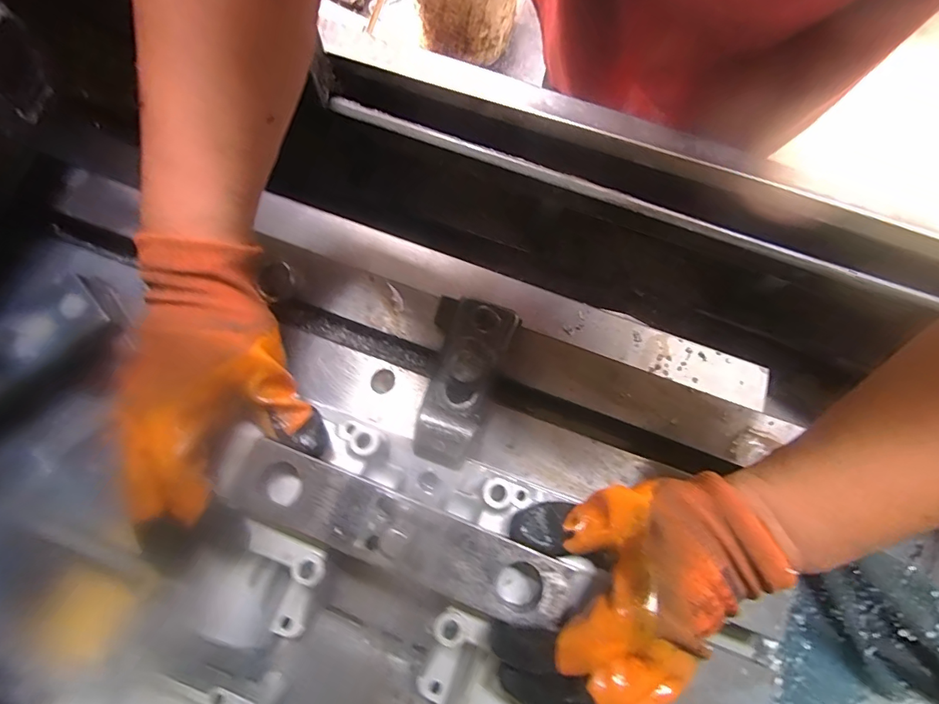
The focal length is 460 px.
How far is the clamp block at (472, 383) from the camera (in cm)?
33.7
